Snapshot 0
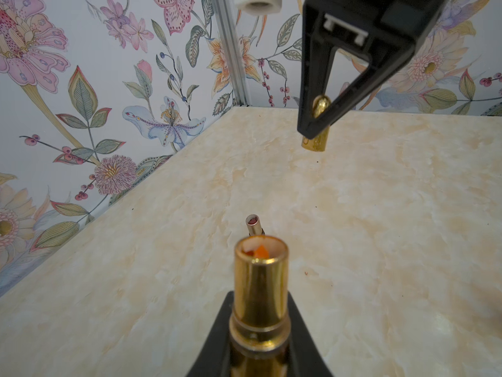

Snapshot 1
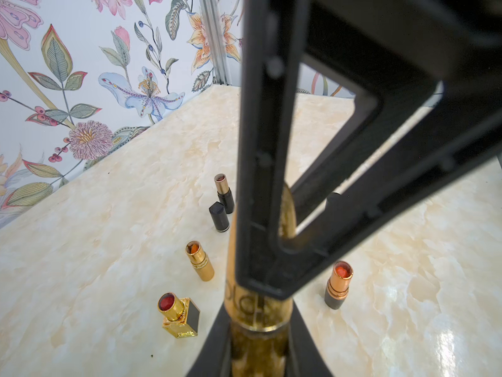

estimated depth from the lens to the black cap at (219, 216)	0.295 m
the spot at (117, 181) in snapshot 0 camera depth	0.490 m
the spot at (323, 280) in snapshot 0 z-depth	0.250 m
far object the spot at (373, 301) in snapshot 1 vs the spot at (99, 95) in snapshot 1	the spot at (99, 95) in snapshot 1
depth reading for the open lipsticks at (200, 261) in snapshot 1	0.239 m
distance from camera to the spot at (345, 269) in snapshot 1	0.189 m
